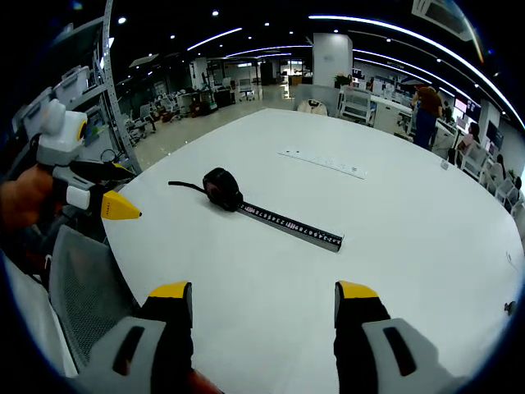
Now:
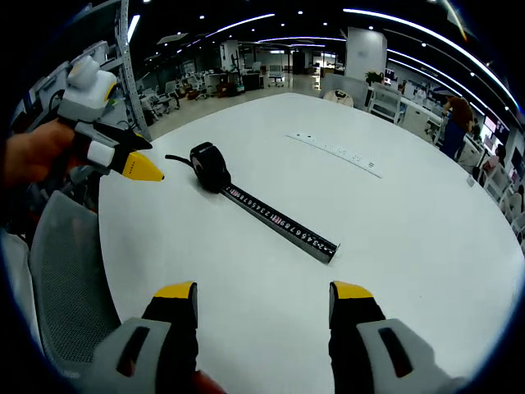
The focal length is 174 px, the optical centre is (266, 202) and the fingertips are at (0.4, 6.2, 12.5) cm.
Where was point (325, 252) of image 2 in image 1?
[334, 243]
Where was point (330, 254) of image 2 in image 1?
[339, 244]
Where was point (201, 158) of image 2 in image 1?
[217, 183]
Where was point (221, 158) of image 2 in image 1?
[234, 181]
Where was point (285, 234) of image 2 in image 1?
[300, 235]
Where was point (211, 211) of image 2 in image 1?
[226, 227]
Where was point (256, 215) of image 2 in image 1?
[272, 225]
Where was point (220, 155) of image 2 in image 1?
[233, 179]
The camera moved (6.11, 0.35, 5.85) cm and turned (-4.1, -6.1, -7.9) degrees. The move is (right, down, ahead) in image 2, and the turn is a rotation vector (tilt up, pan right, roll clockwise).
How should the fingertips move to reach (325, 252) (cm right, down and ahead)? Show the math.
In image 1: (334, 243)
Lens distortion: too large to triangulate
Depth ≈ 21.7 cm
Right of the camera ≈ 8.0 cm
Down from the camera ≈ 6.7 cm
Offset = (right, down, depth) − fingertips = (8.0, 6.7, 21.7) − (0.4, 6.2, 12.5) = (7.6, 0.5, 9.2) cm
Between the fingers? no
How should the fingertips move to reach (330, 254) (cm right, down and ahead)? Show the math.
In image 1: (339, 244)
Lens distortion: too large to triangulate
Depth ≈ 21.3 cm
Right of the camera ≈ 8.7 cm
Down from the camera ≈ 7.0 cm
Offset = (right, down, depth) − fingertips = (8.7, 7.0, 21.3) − (0.4, 6.2, 12.5) = (8.3, 0.8, 8.8) cm
Between the fingers? no
